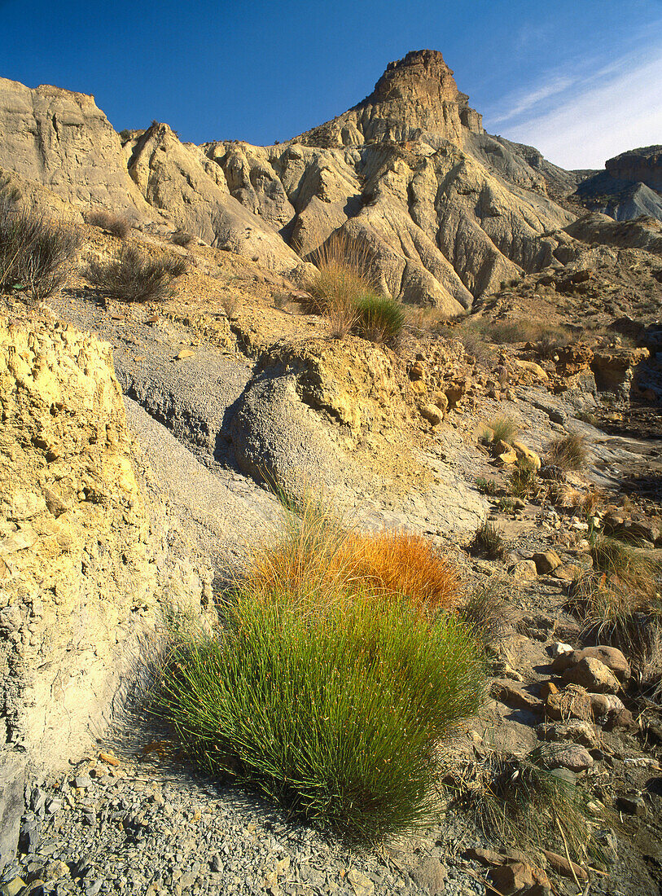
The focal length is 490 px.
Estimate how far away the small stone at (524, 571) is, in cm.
484.4
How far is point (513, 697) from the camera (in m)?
3.18
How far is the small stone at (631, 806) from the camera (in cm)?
251.2
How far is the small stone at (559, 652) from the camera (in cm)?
368.0
